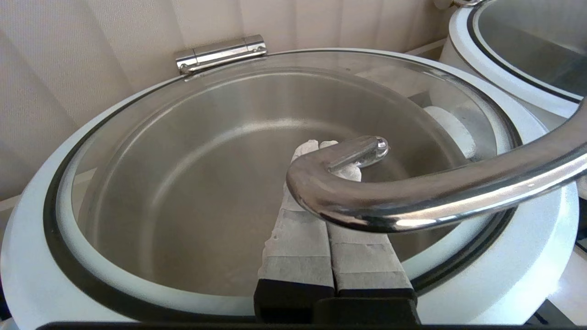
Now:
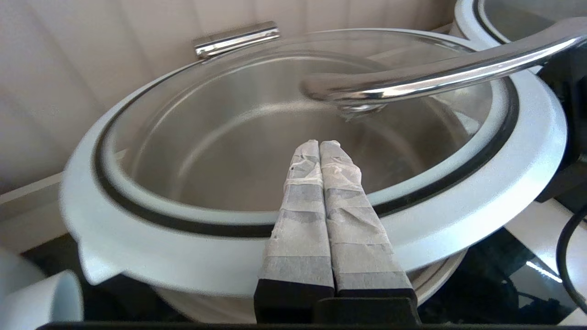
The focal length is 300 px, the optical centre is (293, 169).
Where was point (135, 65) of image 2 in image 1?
[110, 78]
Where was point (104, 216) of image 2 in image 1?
[40, 281]
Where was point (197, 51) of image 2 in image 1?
[178, 65]
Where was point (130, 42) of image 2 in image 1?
[103, 54]
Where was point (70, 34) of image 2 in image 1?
[34, 44]
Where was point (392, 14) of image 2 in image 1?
[384, 29]
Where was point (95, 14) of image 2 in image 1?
[63, 24]
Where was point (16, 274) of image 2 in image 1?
out of view
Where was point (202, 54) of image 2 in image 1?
[183, 69]
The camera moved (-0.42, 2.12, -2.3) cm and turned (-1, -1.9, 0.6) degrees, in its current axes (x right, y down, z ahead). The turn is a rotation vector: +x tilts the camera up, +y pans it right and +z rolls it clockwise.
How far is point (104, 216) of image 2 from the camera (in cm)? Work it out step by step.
In image 1: (40, 281)
Lens distortion: small
Without the rotation = (40, 281) rotated by (1, 1.9, -0.6) degrees = (59, 275)
Shift in y = 275 - 216 = 59 px
Pixels from centre = 275 - 169 = 106 px
Depth = (focal length · move down - pixels from centre · move ahead) / shift = (300 · 2.12 - 106 · (-2.3)) / 59 = (636 - (-243.8)) / 59 = 879.8 / 59 = 14.9 cm
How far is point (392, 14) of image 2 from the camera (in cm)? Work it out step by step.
In image 1: (384, 29)
Lens distortion: small
Without the rotation = (384, 29) rotated by (1, 1.9, -0.6) degrees = (394, 20)
Shift in y = 20 - 14 = 6 px, too small to triangulate
Depth ≈ 49.4 cm
